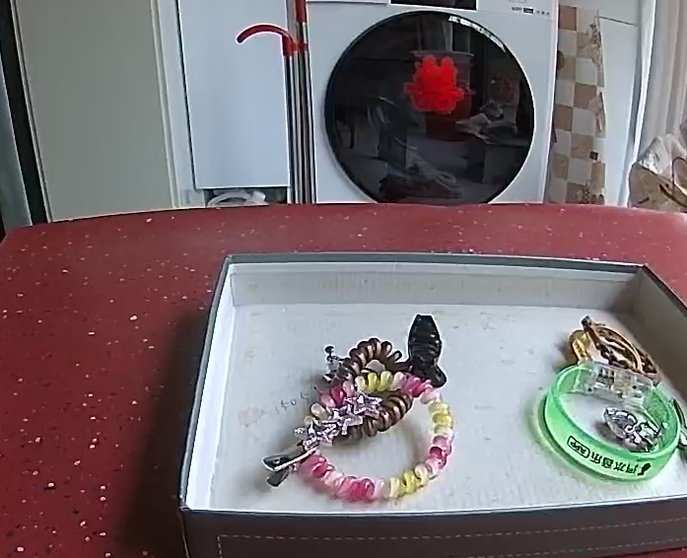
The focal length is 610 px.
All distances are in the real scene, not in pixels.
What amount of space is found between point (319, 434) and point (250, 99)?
48.39 inches

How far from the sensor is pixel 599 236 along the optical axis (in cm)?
54.5

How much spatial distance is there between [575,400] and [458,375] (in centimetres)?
6.6

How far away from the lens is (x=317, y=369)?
12.69 inches

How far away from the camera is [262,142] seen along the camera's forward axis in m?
1.412

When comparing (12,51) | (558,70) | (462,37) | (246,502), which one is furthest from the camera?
(558,70)

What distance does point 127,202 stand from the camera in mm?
1117

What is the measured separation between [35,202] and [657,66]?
1.399 meters

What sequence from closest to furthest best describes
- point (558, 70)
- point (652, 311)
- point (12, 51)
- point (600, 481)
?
point (600, 481), point (652, 311), point (12, 51), point (558, 70)

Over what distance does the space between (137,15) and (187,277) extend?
746 mm

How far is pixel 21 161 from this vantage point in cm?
105.8

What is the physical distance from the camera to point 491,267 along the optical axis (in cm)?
39.1

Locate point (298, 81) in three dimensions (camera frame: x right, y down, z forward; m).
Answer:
(-0.074, -0.387, 1.145)

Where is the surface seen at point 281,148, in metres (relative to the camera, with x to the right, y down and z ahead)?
(-0.137, -0.311, 1.419)

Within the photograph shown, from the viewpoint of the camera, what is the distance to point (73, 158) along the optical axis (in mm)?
1061

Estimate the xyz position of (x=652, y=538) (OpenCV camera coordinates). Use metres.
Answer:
(0.135, 0.098, 0.215)

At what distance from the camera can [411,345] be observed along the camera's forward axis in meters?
0.305

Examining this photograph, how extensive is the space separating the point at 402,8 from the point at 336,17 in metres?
0.147

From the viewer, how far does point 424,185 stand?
4.738 ft

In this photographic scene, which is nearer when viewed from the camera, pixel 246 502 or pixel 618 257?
pixel 246 502

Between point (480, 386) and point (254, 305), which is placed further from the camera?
point (254, 305)

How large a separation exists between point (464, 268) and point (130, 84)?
2.764ft

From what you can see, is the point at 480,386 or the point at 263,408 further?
the point at 480,386
